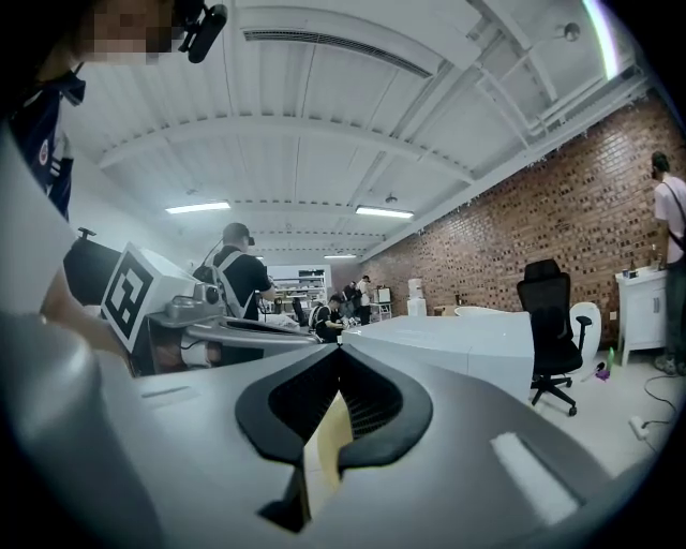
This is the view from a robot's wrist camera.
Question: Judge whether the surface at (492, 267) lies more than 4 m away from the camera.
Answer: no

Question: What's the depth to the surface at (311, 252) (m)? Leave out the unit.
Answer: 5.02

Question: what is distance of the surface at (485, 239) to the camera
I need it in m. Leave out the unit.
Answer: 2.15

